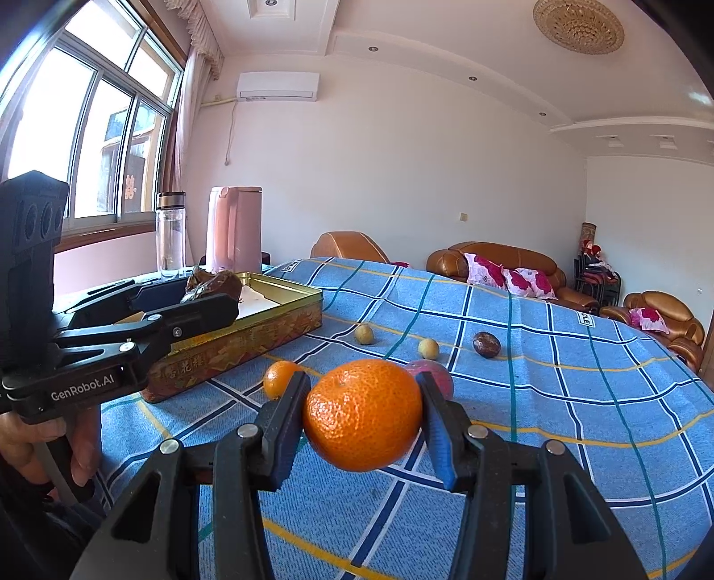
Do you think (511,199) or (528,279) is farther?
(511,199)

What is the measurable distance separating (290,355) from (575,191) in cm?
473.1

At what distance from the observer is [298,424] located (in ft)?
0.30

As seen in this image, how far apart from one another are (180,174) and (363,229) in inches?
73.09

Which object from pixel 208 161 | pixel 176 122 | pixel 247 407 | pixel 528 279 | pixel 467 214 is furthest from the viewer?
pixel 467 214

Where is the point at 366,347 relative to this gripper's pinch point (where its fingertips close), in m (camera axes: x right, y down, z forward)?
(0.006, 0.015, 0.221)

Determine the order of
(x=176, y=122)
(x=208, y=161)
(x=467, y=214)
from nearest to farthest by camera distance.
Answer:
(x=176, y=122), (x=208, y=161), (x=467, y=214)

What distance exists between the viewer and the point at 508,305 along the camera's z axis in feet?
1.39

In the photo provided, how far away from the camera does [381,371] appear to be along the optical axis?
98 millimetres

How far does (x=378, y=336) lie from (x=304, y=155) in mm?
2500

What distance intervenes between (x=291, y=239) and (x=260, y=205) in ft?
6.85

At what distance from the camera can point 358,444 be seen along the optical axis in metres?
0.08

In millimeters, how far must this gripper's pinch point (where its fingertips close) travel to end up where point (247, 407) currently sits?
139

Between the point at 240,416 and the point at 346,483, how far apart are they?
10.5 cm

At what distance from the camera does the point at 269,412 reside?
8.9 cm

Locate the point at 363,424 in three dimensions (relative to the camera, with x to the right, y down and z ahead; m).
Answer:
(0.001, 0.037, 0.082)

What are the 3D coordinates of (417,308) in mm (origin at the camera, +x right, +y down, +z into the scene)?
(98, 3, 461)

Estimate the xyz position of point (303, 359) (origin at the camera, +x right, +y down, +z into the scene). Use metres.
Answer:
(-0.065, 0.059, 0.303)

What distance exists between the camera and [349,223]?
261.7cm

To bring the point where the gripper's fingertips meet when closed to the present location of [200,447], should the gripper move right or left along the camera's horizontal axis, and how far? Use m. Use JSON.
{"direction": "left", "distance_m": 0.052}

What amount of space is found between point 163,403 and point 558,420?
378 millimetres

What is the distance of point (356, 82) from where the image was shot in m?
2.11

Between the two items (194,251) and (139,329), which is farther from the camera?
(194,251)

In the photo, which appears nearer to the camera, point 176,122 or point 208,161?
point 176,122

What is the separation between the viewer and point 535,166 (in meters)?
2.77

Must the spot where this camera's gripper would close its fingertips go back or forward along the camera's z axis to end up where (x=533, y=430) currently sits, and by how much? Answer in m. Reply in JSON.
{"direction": "forward", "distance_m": 0.064}

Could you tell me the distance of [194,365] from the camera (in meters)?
0.23
